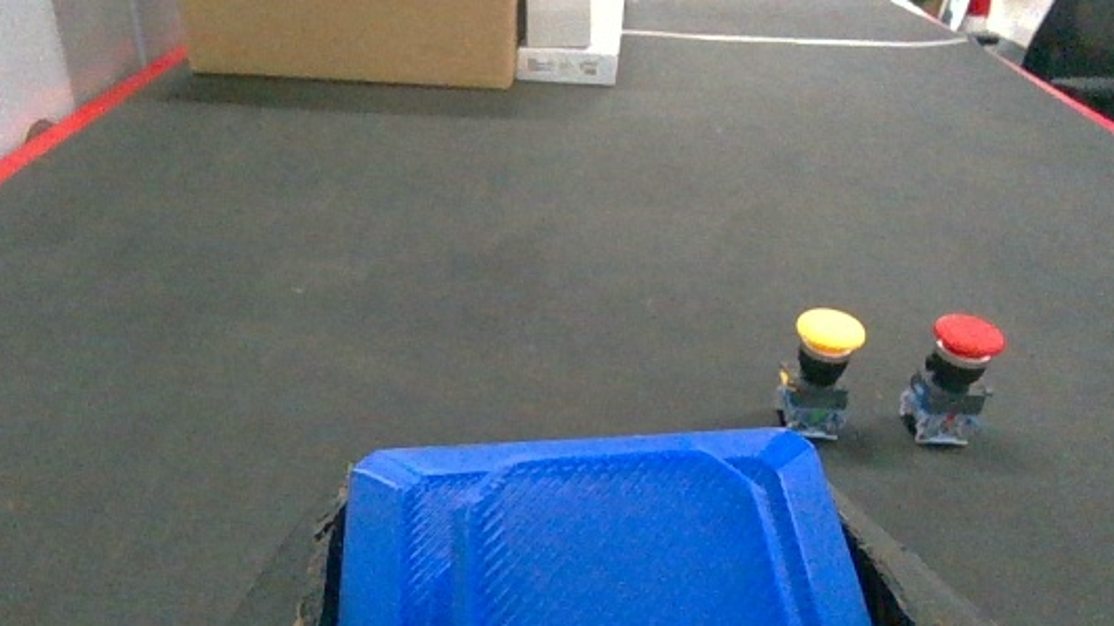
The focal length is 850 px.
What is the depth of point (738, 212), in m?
0.84
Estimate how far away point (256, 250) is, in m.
0.76
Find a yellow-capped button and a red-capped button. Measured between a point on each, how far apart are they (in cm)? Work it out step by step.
Yellow-capped button: at (830, 333), depth ≈ 50.0 cm
Red-capped button: at (968, 336), depth ≈ 49.8 cm
Difference in the image plane ≈ 8.1 cm
Depth difference = 50.0 - 49.8 = 0.2 cm
Total distance = √(difference in the image plane² + depth difference²) = √(8.1² + 0.2²) = 8.1 cm
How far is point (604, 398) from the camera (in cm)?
57.2
